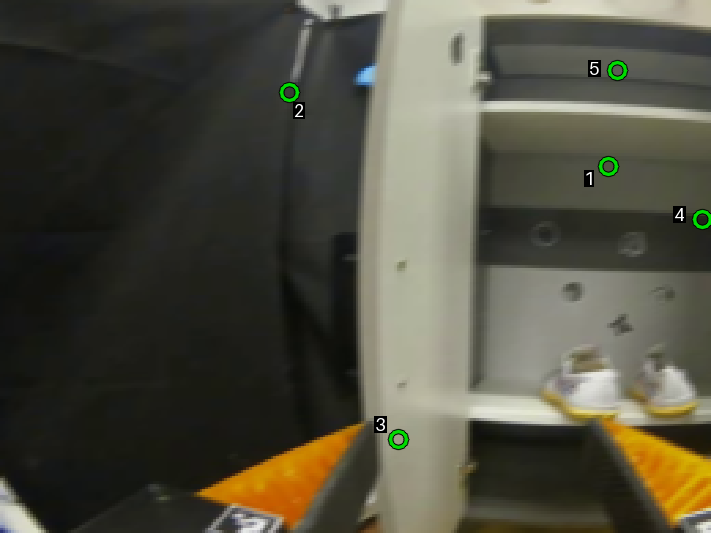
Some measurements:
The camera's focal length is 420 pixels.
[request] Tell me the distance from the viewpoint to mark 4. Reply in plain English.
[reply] 53.1 centimeters, roughly.
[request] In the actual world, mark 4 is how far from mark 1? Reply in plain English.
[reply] Approximately 21.3 centimeters.
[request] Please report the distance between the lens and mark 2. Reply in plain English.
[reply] Around 112.6 centimeters.
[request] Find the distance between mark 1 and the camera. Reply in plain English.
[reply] It's 60.0 centimeters away.
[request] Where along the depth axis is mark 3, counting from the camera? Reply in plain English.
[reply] 30.5 centimeters, roughly.
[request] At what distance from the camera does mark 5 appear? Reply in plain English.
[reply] The depth is 53.4 centimeters.
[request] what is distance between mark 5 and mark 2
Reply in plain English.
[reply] Around 90.4 centimeters.
